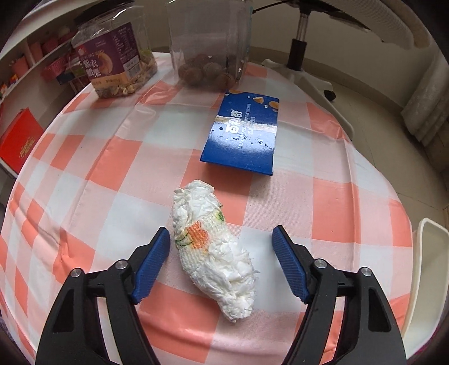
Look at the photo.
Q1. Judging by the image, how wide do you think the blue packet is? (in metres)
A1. 0.052 meters.

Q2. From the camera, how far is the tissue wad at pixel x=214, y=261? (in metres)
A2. 0.084 meters.

